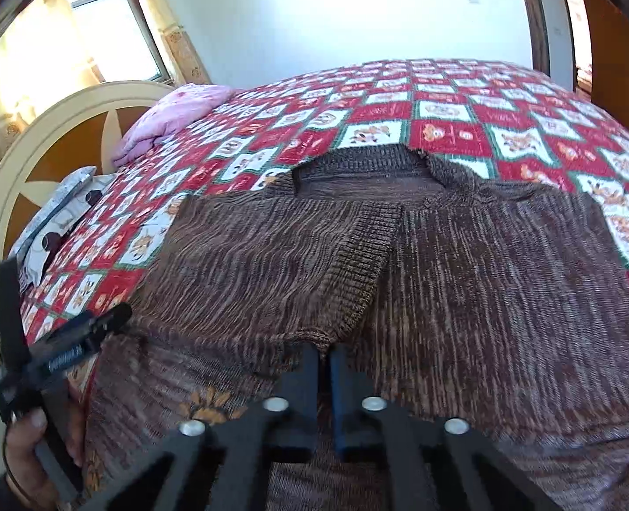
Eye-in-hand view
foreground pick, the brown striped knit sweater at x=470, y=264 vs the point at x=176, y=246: the brown striped knit sweater at x=470, y=264
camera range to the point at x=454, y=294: 12 centimeters
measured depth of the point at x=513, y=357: 9 centimeters
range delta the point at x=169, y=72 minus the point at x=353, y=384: 117 centimeters
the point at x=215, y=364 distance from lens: 14 centimeters
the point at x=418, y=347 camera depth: 11 centimeters
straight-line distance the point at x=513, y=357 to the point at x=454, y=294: 5 centimeters
